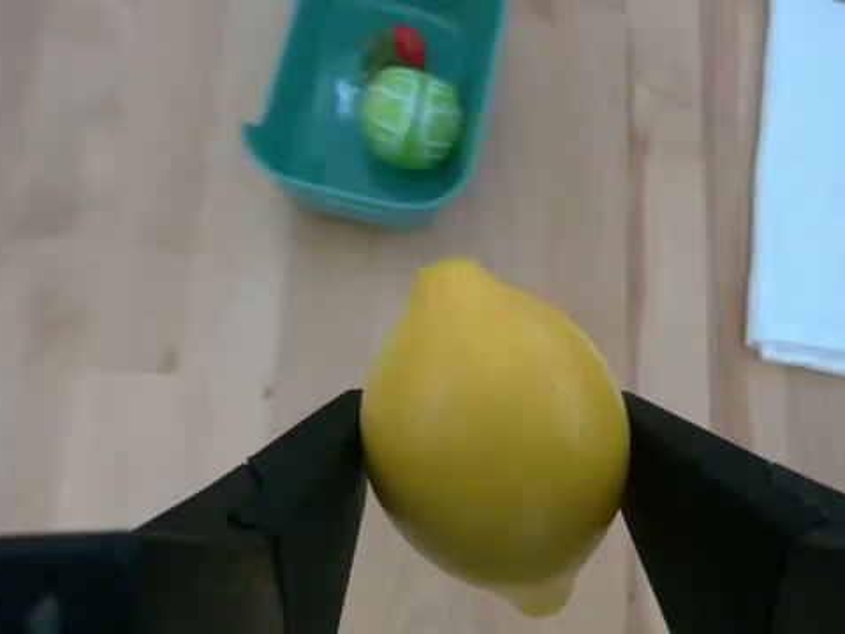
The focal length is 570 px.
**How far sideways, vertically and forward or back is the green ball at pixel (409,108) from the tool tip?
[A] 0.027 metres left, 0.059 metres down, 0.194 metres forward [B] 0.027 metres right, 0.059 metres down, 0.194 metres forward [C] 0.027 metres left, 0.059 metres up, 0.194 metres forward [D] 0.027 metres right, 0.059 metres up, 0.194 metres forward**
C

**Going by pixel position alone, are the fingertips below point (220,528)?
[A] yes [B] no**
B

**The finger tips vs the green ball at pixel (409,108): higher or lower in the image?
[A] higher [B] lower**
B

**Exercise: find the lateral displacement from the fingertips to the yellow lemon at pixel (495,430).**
0.003 metres left

